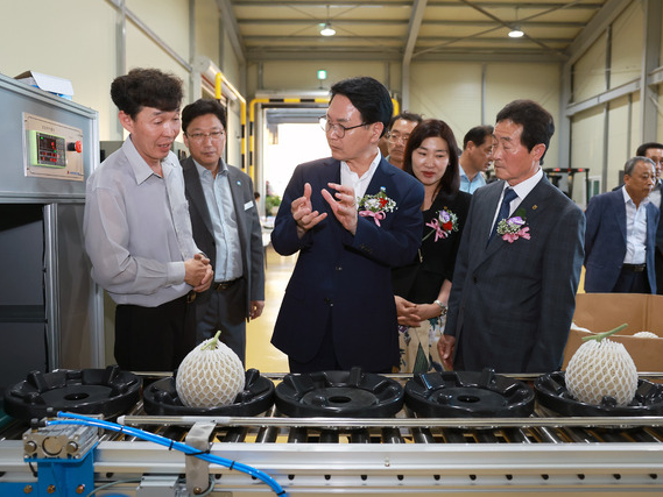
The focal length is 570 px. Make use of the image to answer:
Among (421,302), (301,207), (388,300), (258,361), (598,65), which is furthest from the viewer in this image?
(598,65)

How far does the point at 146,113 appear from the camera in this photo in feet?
6.06

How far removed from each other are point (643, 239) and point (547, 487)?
3552 mm

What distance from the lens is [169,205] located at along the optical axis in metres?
1.95

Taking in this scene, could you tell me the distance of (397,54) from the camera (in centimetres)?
1289

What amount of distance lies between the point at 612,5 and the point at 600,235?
904 centimetres

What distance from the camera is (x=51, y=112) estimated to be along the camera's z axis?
6.03ft

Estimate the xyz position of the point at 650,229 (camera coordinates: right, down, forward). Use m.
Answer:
(2.17, -0.13, 3.82)

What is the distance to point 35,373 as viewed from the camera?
1.04 m

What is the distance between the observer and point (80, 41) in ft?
15.5

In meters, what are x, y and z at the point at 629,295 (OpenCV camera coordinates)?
(1.28, 0.20, 2.42)

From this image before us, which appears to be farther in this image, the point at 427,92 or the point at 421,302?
the point at 427,92

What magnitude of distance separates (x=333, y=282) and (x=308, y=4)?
1018 cm

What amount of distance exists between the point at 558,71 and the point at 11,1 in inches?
486

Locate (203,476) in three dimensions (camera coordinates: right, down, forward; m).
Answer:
(-0.17, 0.31, 0.78)

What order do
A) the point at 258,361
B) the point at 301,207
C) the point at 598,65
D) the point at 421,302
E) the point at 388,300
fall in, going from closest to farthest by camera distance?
the point at 301,207 < the point at 388,300 < the point at 421,302 < the point at 258,361 < the point at 598,65

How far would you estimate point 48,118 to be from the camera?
1.81m

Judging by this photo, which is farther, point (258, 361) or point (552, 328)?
point (258, 361)

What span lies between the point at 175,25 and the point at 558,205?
724 centimetres

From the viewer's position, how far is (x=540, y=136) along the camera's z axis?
185 cm

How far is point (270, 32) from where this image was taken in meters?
12.3

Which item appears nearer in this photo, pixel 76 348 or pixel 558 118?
pixel 76 348

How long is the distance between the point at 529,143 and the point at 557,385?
102 centimetres
